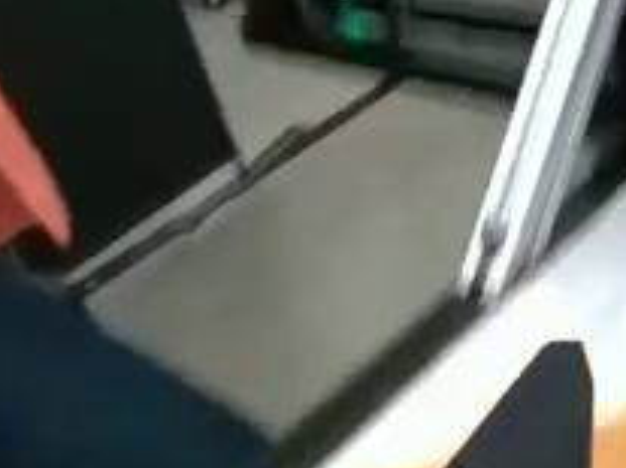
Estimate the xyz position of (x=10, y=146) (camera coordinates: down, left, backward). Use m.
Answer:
(-0.139, 0.458, -1.662)

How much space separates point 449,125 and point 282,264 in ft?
1.69

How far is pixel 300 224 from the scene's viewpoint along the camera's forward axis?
5.992 feet

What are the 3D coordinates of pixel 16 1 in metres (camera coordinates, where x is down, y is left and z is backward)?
(-0.396, 0.485, -1.789)

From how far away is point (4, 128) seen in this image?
1648 millimetres

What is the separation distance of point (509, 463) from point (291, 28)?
462 mm

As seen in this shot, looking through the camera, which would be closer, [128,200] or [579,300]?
[579,300]

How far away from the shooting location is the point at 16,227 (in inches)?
67.62

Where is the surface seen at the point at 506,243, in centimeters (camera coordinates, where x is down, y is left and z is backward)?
(0.3, -6.5, -32.1)

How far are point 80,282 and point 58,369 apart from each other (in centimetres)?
131.1

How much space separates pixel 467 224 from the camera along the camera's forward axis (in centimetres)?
167.5

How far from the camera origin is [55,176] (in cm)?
184.0

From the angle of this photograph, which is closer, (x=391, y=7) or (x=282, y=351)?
(x=391, y=7)

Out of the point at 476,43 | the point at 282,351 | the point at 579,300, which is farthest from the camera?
the point at 282,351

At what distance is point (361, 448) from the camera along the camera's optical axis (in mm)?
281

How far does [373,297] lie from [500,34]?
1.13 metres

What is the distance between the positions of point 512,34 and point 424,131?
1.57 meters

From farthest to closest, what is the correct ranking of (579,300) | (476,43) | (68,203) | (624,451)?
(68,203) → (476,43) → (579,300) → (624,451)

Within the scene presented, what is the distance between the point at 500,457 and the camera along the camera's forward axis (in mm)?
73

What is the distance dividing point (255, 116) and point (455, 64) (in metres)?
1.80

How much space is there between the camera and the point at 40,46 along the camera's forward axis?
182.0cm

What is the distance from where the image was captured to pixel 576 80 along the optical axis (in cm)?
32.2

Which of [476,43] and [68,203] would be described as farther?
[68,203]
